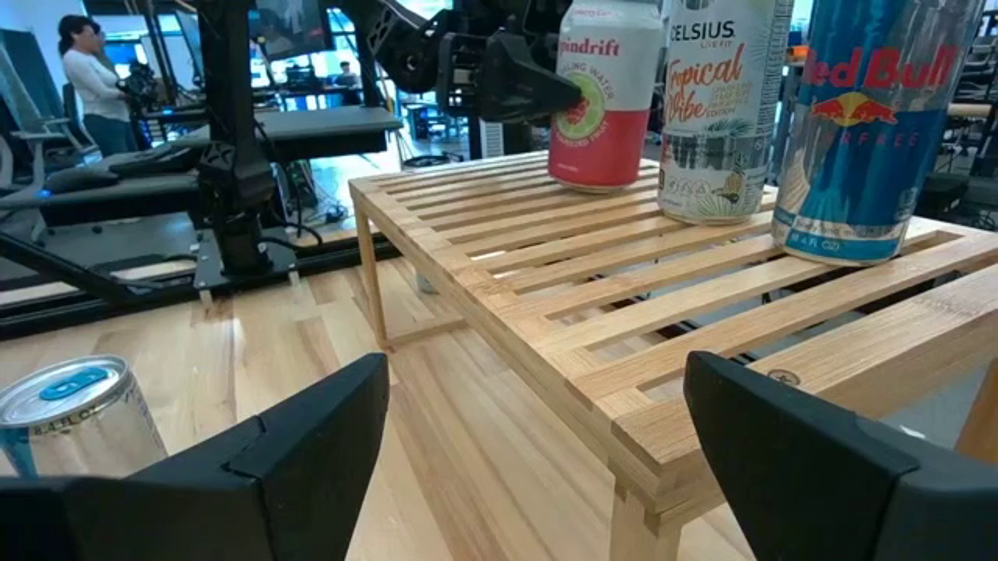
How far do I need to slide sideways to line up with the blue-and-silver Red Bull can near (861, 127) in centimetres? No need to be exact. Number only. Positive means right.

13

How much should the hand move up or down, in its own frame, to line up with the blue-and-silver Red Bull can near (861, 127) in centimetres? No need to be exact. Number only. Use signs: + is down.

-5

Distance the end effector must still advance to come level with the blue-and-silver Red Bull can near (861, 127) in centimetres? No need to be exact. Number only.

11

